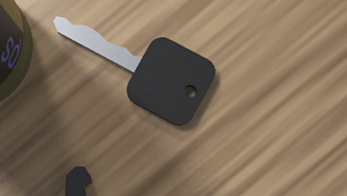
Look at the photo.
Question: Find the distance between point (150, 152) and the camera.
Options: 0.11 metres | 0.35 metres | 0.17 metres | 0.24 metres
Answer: 0.17 metres

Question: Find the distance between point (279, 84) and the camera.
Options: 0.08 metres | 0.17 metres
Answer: 0.17 metres

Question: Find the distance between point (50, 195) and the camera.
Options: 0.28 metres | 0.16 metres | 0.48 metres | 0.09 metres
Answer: 0.16 metres

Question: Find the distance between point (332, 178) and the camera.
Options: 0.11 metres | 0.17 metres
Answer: 0.17 metres

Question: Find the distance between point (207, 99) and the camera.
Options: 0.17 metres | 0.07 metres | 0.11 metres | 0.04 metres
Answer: 0.17 metres

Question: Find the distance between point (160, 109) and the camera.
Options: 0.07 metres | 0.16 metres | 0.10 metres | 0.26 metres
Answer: 0.16 metres

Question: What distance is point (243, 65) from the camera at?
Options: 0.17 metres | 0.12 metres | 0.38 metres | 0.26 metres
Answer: 0.17 metres

